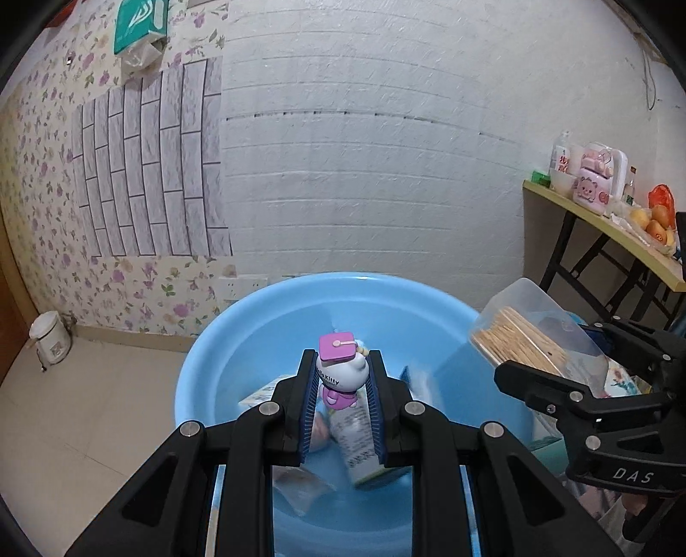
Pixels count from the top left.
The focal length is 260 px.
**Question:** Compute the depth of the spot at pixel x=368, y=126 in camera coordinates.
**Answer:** 0.568 m

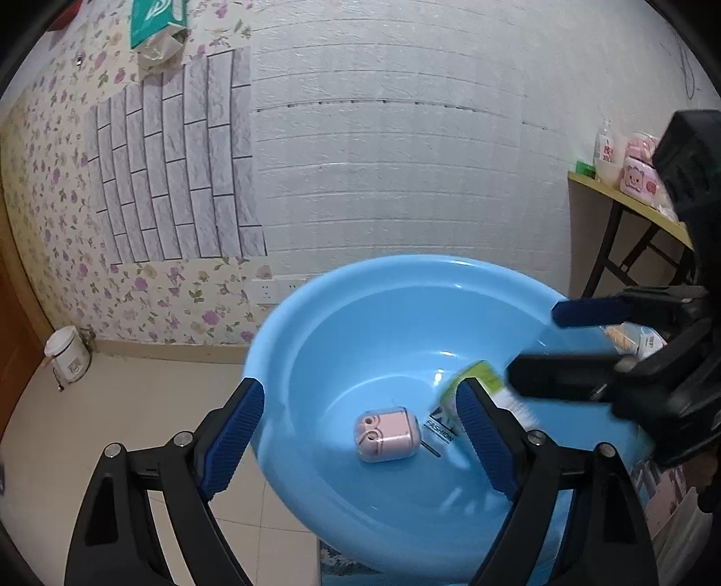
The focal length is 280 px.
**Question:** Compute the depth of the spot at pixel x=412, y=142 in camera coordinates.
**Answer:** 0.581 m

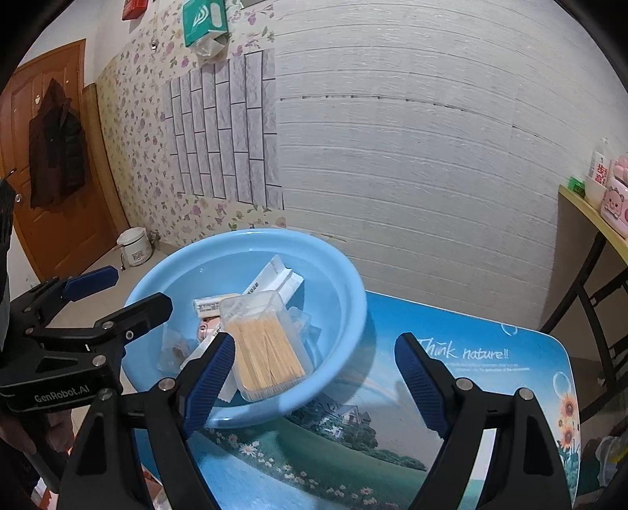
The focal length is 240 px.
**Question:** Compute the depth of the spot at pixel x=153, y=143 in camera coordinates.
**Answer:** 0.938 m

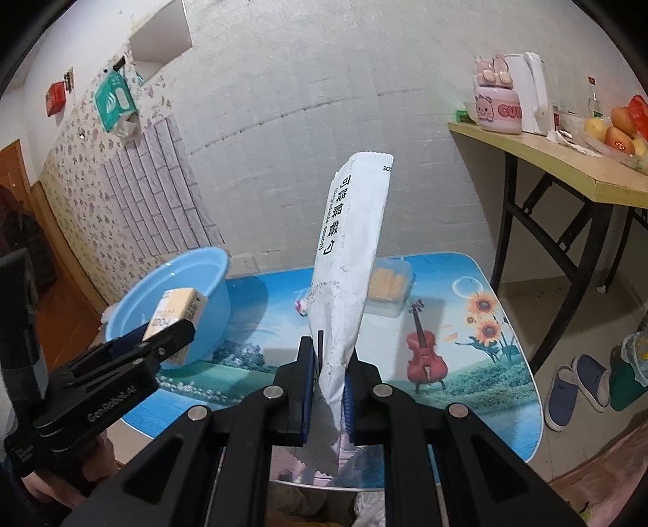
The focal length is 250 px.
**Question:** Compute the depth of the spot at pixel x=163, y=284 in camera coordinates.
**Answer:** 0.425 m

